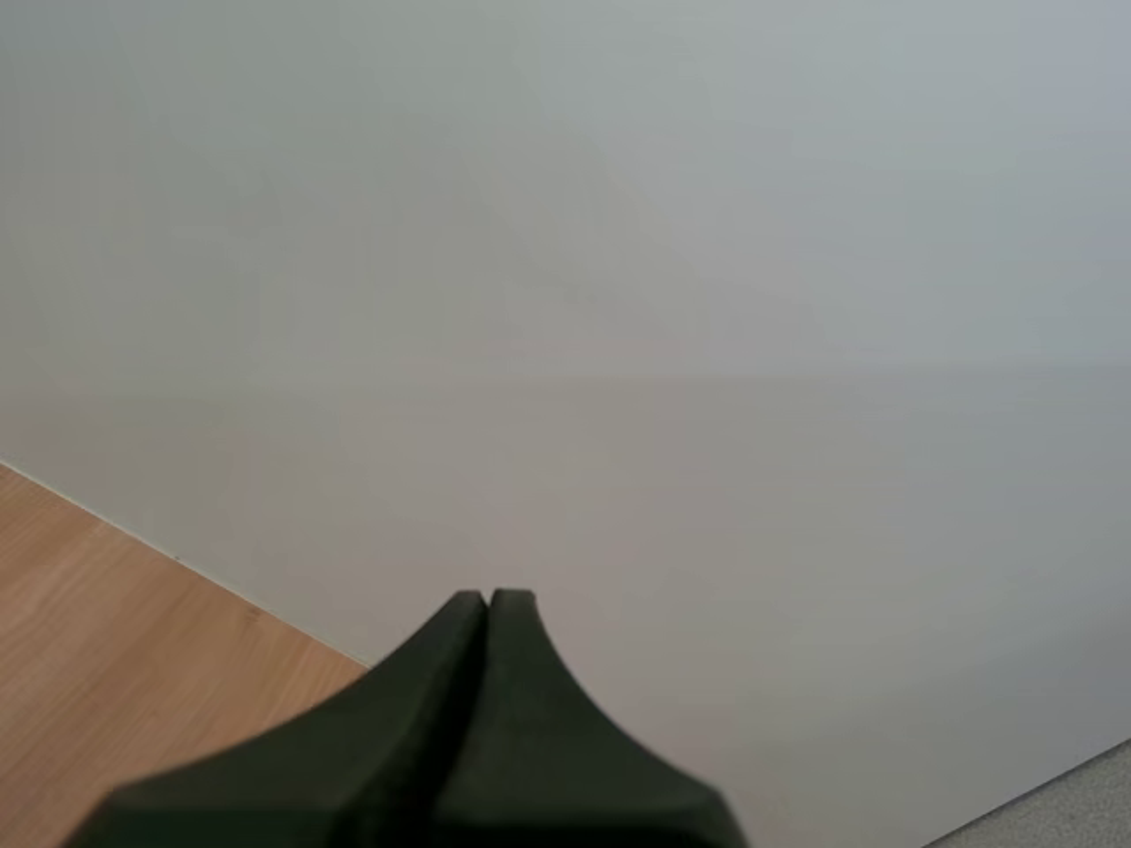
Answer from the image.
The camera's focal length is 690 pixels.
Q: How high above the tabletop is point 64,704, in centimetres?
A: About 0.0 cm.
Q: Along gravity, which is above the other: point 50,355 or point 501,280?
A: Point 501,280.
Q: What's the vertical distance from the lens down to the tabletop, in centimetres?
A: About 49.5 cm.
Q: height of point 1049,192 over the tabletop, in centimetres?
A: About 51.7 cm.
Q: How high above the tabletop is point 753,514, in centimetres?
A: About 30.6 cm.
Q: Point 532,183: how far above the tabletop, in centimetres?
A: About 40.0 cm.
